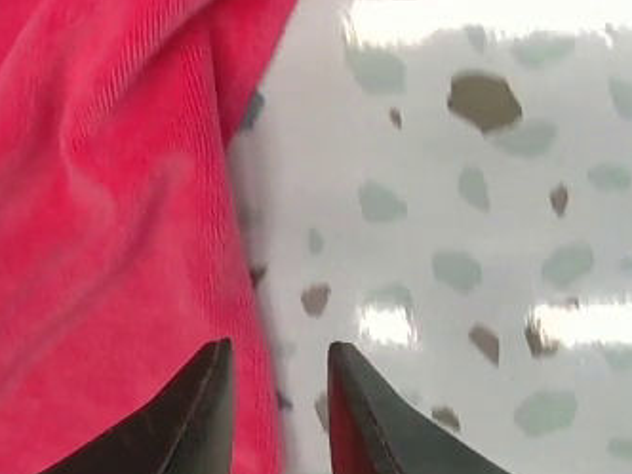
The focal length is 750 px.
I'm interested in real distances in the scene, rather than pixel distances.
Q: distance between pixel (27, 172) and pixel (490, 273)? 0.149 m
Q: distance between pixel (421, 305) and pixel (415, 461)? 0.147 m
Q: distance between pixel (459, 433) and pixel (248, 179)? 0.105 m
